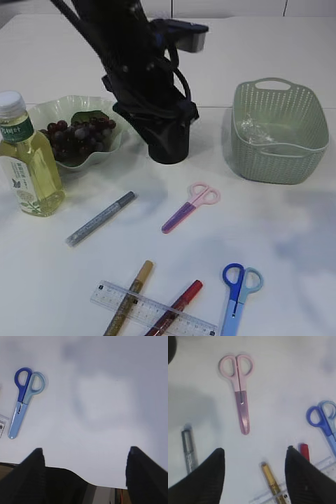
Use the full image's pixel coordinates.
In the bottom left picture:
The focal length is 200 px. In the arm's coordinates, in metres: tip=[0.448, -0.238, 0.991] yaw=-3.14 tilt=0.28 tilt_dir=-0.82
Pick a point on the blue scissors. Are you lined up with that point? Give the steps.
Blue scissors: at (23, 400)
Where the gripper would land: (105, 400)
Gap right in the image ≈ -0.134 m
Gap up in the image ≈ -0.005 m
Image right, in the arm's axes = (cos(yaw), sin(yaw)) = (cos(-3.14), sin(-3.14)) = (-1.000, -0.002)
Image up, in the arm's axes = (-sin(yaw), cos(yaw)) = (0.002, -1.000)
Move = gap right · image right + gap up · image up = -0.134 · (-1.000, -0.002) + (-0.005) · (0.002, -1.000) = (0.134, 0.005) m
New position = tip + move = (0.448, -0.238) + (0.134, 0.005) = (0.582, -0.233) m
Length of the move = √(0.134² + 0.005²) = 0.134 m
Lined up (within 0.02 m)? 0.134 ≥ 0.02, so no
